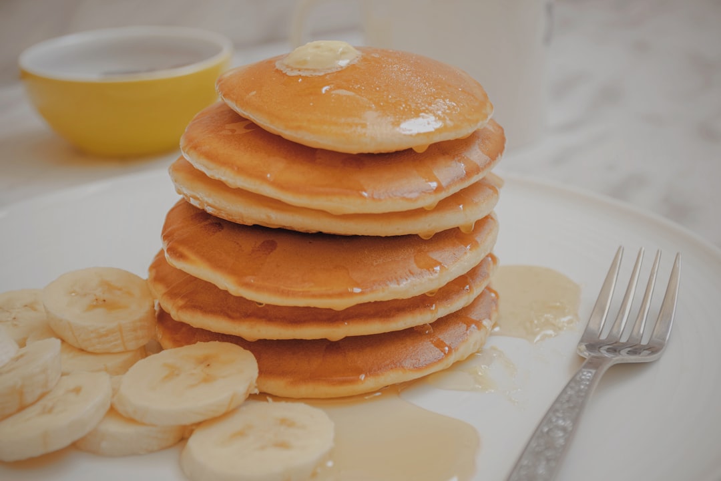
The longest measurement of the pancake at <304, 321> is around 3 inches.
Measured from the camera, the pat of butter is 13 inches away.
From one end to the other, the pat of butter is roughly 1 inch.
